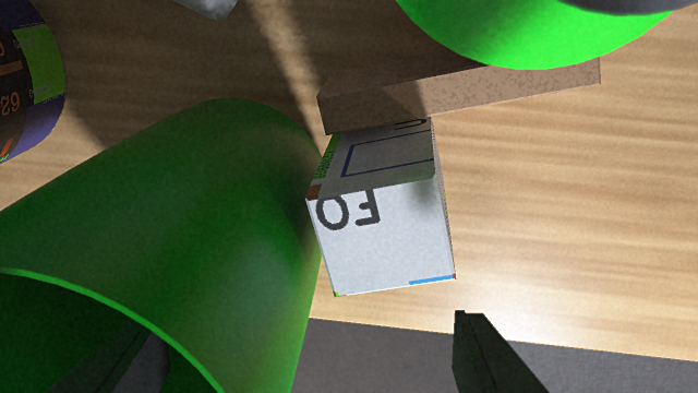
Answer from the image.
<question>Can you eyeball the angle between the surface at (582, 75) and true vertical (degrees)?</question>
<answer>90</answer>
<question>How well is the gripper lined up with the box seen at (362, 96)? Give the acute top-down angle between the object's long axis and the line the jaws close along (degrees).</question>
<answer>12</answer>
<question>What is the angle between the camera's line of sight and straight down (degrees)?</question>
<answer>25</answer>
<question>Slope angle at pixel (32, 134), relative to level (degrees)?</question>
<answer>89</answer>
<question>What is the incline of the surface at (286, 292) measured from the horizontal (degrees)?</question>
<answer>89</answer>
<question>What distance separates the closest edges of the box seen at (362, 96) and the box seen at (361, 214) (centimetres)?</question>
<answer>0.3</answer>
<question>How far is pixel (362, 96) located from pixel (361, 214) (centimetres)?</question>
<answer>3.8</answer>
